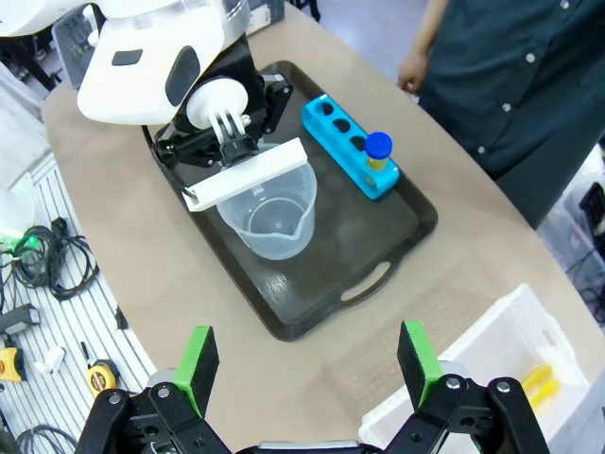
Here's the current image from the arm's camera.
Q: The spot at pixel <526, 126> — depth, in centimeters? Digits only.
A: 44.0
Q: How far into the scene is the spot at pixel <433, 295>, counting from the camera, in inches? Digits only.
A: 18.1
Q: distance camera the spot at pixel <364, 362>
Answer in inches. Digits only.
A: 17.3
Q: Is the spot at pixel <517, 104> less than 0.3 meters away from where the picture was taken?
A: no
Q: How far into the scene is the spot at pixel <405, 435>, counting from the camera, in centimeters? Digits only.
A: 8.0
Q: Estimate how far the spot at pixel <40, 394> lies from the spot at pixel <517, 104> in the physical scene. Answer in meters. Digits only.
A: 1.105
